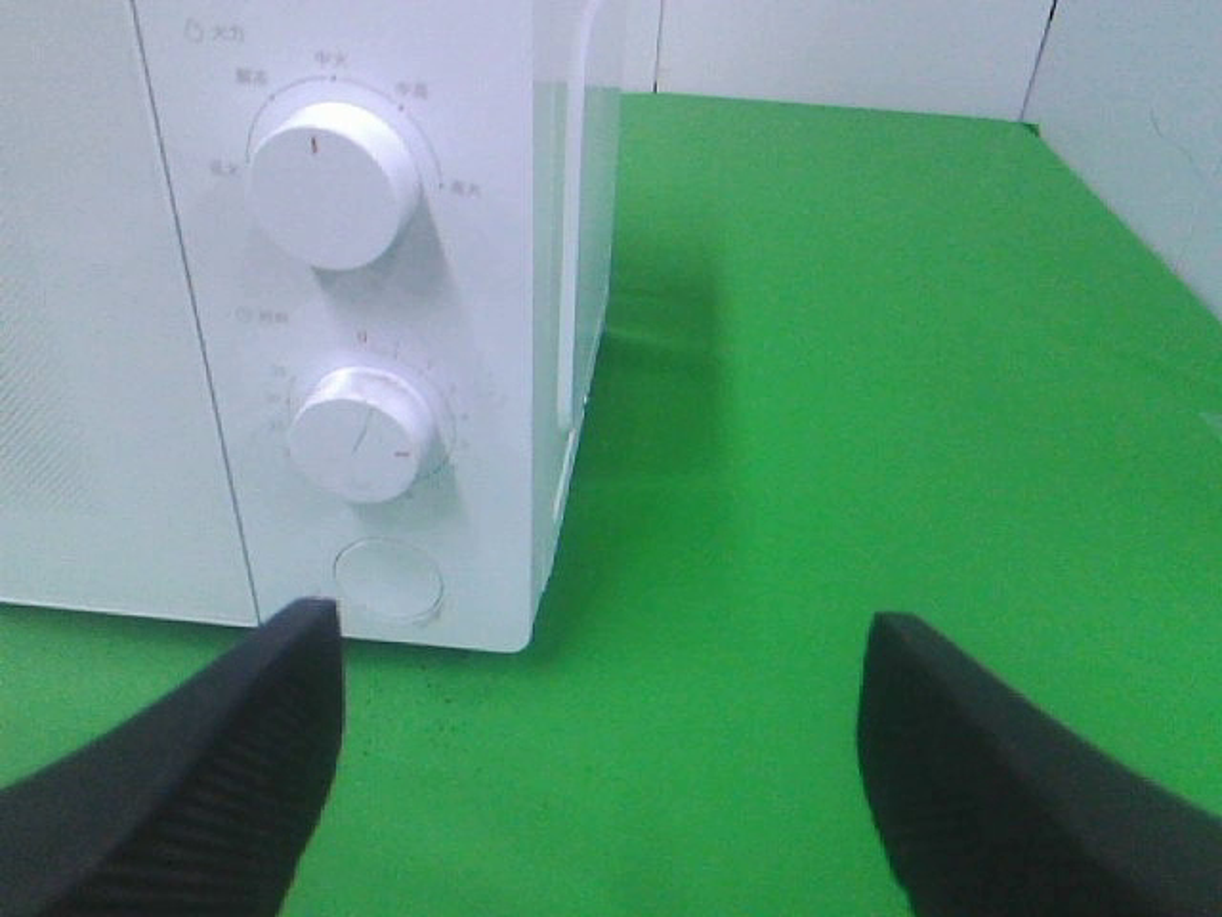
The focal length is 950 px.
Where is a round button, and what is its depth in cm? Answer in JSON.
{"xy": [333, 182], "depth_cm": 22.6}
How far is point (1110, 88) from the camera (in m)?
0.79
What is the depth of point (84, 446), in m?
0.30
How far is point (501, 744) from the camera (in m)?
0.32
